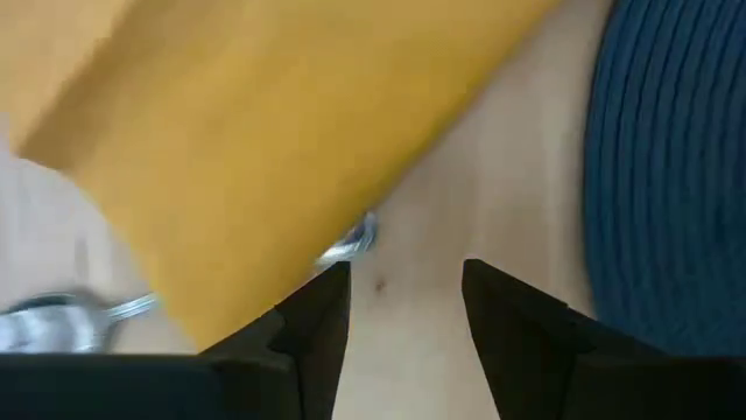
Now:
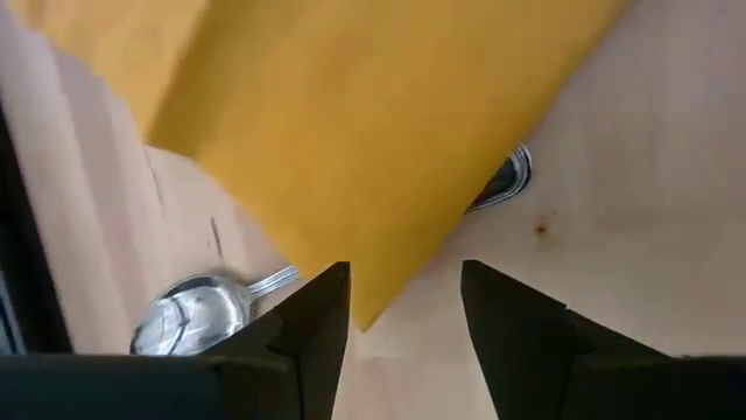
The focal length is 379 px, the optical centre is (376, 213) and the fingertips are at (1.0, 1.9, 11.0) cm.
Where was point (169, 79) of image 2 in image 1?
[54, 96]
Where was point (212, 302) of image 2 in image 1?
[64, 323]
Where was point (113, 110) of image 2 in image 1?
out of view
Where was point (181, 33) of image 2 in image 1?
[76, 56]
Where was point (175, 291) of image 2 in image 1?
[19, 308]
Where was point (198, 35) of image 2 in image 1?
[91, 66]
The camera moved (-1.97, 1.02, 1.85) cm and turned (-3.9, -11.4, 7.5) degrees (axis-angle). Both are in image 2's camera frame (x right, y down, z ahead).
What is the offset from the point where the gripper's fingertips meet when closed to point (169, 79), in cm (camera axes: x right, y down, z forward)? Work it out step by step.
Same point in image 1: (54, 96)
Lens distortion: small
Corrected for the turn = (54, 96) rotated by (3.9, 11.4, -7.5) degrees = (150, 119)
Shift in y = 119 - 79 = 40 px
Pixels from centre = 119 - 213 = -94 px
Depth = (focal length * move down - pixels from centre * move ahead) / shift = (379 * 1.02 - (-94) * 1.85) / 40 = (386.58 - (-173.9)) / 40 = 560.48 / 40 = 14.0 cm
Right of the camera = (x - centre x) * depth / focal length = (169 - 376) * 14.0 / 379 = -7.6 cm
Down from the camera = (y - centre y) * depth / focal length = (79 - 213) * 14.0 / 379 = -4.9 cm
From the fingertips = (right, down, depth) - fingertips = (-7.6, -4.9, 14.0) - (1.0, 1.9, 11.0) = (-8.6, -6.8, 3.0) cm
Would closing now pinch that exact spot? no
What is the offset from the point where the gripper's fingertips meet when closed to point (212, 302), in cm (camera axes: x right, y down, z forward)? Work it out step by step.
Same point in image 1: (64, 323)
Lens distortion: small, but the parallax is too slight for a reliable depth
Estimated depth ~ 15.2 cm
Right of the camera = (x - centre x) * depth / focal length = (212 - 376) * 15.2 / 379 = -6.6 cm
Down from the camera = (y - centre y) * depth / focal length = (302 - 213) * 15.2 / 379 = 3.6 cm
From the fingertips = (right, down, depth) - fingertips = (-6.6, 3.6, 15.2) - (1.0, 1.9, 11.0) = (-7.6, 1.7, 4.2) cm
Would closing now pinch that exact spot? no
